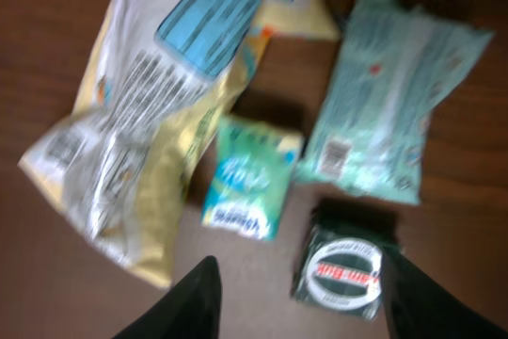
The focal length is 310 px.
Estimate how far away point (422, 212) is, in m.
0.221
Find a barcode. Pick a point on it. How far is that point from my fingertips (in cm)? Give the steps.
Where the fingertips would meet: at (291, 280), depth ≈ 9.5 cm
Barcode: at (336, 151), depth ≈ 18.4 cm
Ahead = object depth - fingertip depth = 18.4 - 9.5 = 8.9 cm
Right of the fingertips ≈ 2.7 cm
Down from the fingertips ≈ -4.5 cm
Straight-line distance = √(ahead² + right² + down²) = √(8.9² + 2.7² + (-4.5)²) = 10.3 cm
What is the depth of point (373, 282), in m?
0.209
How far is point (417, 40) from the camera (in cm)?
16.3
